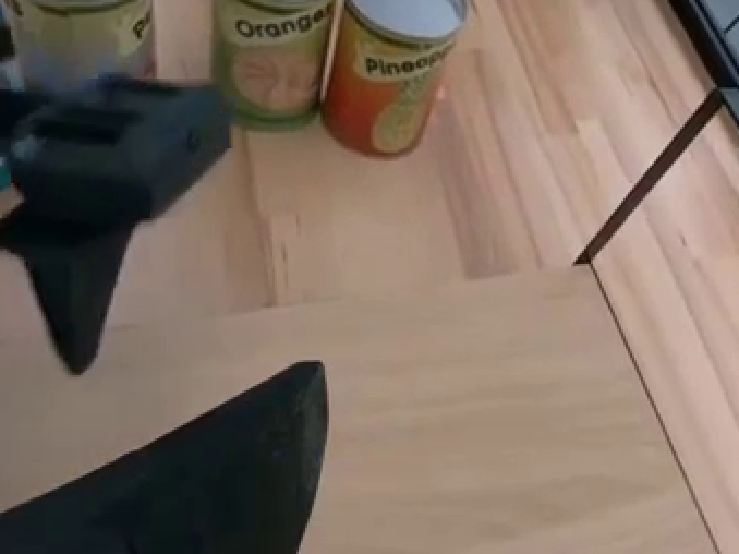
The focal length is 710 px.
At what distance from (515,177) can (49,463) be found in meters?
0.308

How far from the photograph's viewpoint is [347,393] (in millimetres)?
320

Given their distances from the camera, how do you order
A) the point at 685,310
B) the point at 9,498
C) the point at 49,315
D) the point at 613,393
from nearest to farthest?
the point at 49,315
the point at 9,498
the point at 613,393
the point at 685,310

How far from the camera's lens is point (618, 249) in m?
0.447

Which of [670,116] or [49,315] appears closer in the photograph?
[49,315]

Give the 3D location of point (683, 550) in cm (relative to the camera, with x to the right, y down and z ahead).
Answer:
(14.3, 12.5, 30.4)

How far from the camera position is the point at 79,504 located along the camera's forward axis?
0.069 metres

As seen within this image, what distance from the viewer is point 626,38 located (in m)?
0.570

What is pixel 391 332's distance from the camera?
33.9cm

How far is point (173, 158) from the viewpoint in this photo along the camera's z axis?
201 millimetres

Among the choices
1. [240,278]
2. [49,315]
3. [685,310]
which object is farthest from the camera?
[685,310]

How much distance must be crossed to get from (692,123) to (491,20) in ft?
0.971

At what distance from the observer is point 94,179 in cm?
18.3

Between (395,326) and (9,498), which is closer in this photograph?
(9,498)

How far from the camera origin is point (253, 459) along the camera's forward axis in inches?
3.27

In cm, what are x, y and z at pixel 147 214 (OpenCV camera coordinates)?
(-5.5, -1.6, 19.3)

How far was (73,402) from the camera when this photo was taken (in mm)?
299

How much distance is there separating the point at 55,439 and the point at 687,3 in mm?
586

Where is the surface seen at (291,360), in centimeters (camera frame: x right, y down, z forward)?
(-3.3, 3.7, 32.3)

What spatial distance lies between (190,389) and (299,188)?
0.156 metres

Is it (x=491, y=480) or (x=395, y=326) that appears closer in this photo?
(x=491, y=480)

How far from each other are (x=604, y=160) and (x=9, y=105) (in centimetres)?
38.4

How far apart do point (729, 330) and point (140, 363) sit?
346mm
